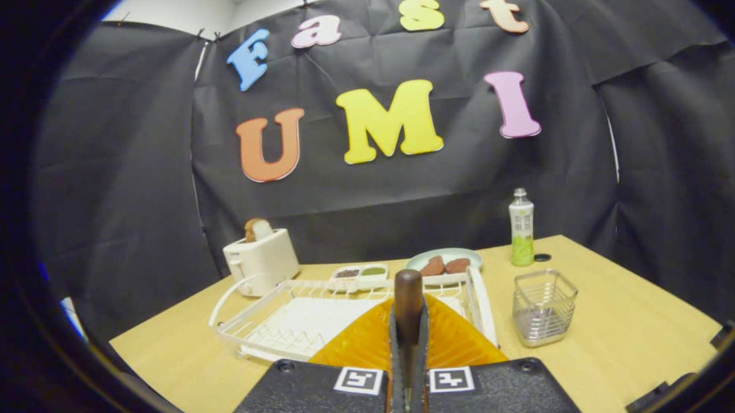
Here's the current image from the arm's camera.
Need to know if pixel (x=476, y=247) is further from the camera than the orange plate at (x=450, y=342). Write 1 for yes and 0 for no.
1

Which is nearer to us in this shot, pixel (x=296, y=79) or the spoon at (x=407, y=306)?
spoon at (x=407, y=306)

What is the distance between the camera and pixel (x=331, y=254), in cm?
93.6

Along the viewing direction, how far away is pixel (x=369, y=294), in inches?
21.9

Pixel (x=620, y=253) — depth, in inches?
25.0

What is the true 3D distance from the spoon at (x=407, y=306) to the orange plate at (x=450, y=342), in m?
0.031

